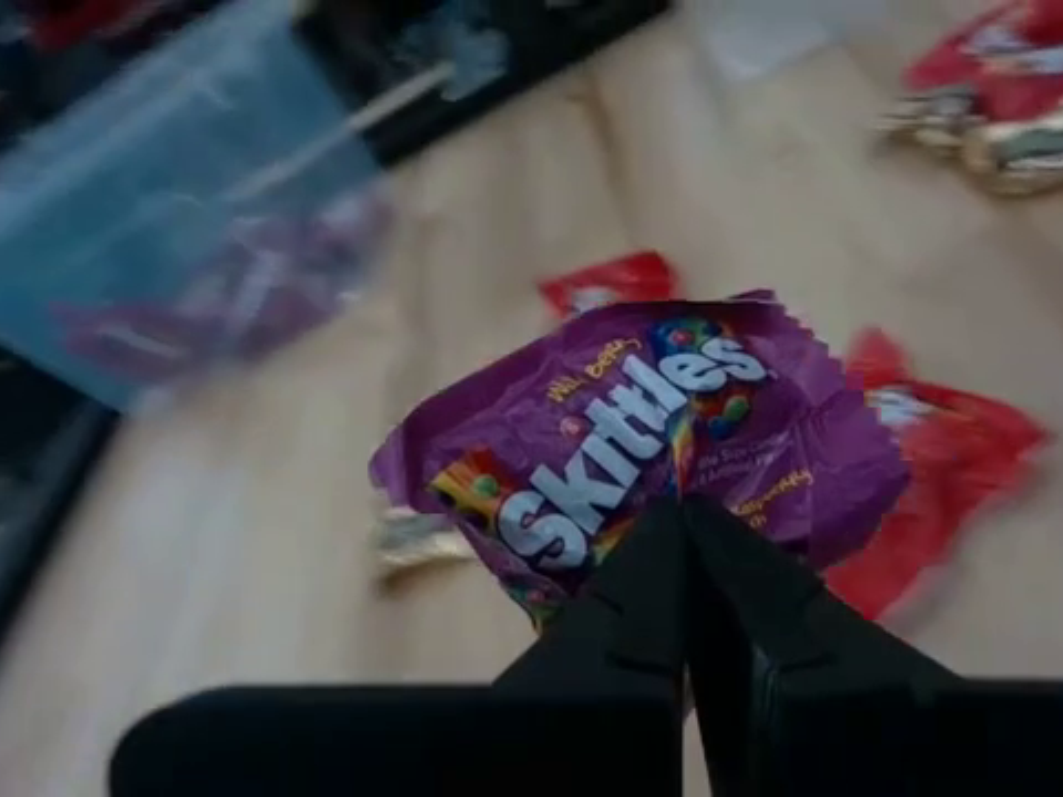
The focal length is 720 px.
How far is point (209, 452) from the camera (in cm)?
41.5
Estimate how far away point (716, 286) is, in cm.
30.0
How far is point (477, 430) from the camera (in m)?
0.117
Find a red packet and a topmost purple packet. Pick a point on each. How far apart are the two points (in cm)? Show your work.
Red packet: pixel (634, 277), depth ~ 30.6 cm
Topmost purple packet: pixel (674, 397), depth ~ 11.3 cm
Difference in the image plane ~ 5.3 cm
Depth difference = 30.6 - 11.3 = 19.3 cm
Total distance = sqrt(difference in the image plane**2 + depth difference**2) = sqrt(5.3**2 + 19.3**2) = 20.0 cm
